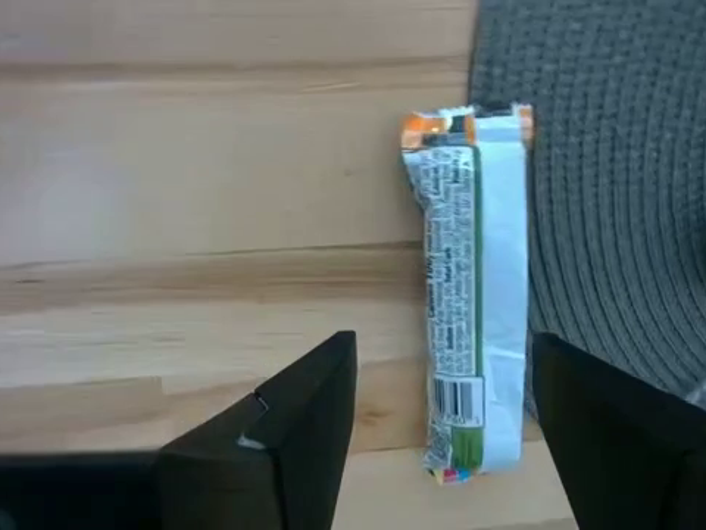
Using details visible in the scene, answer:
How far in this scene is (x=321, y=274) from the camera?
0.168m

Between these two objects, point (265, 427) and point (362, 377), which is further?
point (362, 377)

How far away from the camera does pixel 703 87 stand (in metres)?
0.151

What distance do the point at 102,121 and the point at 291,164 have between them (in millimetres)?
53

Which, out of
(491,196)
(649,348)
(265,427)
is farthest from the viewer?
(649,348)

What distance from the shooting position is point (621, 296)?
0.565 ft

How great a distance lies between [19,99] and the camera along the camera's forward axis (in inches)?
5.39

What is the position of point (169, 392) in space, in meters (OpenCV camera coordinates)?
(-0.064, 0.045, 0.175)

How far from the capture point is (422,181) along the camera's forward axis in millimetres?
139

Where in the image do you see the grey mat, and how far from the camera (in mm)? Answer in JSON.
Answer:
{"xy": [618, 175], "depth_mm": 160}

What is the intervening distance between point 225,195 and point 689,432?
135mm

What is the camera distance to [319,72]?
14.5cm

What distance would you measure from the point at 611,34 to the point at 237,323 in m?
0.157

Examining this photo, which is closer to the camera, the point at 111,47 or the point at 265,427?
the point at 265,427

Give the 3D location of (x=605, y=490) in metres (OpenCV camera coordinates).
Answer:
(0.039, 0.035, 0.070)

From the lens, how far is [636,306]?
0.564 ft

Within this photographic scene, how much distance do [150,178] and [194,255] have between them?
2.7 centimetres

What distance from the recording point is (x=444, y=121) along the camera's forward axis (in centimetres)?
13.8
